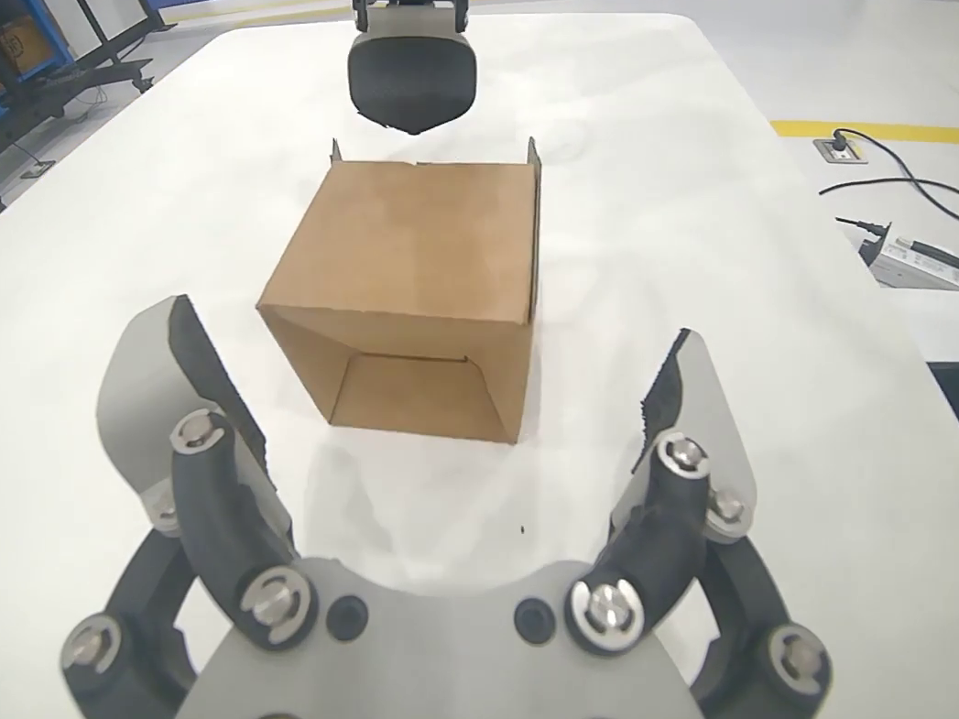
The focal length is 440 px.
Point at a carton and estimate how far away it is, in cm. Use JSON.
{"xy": [412, 251], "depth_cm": 13.9}
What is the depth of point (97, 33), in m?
2.436
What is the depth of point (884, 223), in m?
1.032
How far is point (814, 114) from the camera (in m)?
1.383
